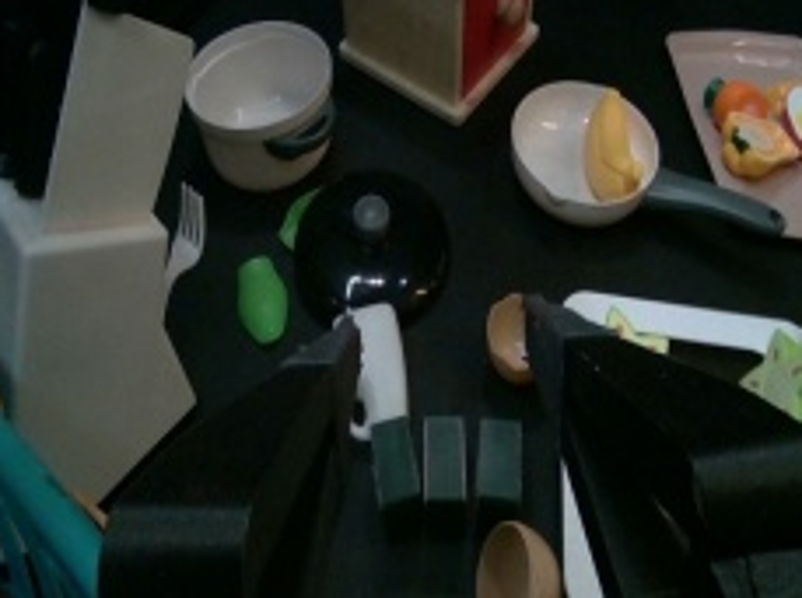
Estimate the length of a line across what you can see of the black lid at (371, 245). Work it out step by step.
True span ≈ 10.4 cm
Edge pixels: (294, 252), (447, 239)
Apparent span = √((447 − 294)² + (252 − 239)²) = 154 px
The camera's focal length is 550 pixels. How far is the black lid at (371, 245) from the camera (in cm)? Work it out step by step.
Distance from the camera = focal length × true span / apparent span = 550 × 10.4 / 154 = 37.1 cm
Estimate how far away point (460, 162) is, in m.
0.446
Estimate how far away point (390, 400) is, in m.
0.304
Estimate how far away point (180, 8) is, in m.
0.551
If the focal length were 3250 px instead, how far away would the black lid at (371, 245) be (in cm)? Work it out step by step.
Distance from the camera = focal length × true span / apparent span = 3250 × 10.4 / 154 = 219.5 cm
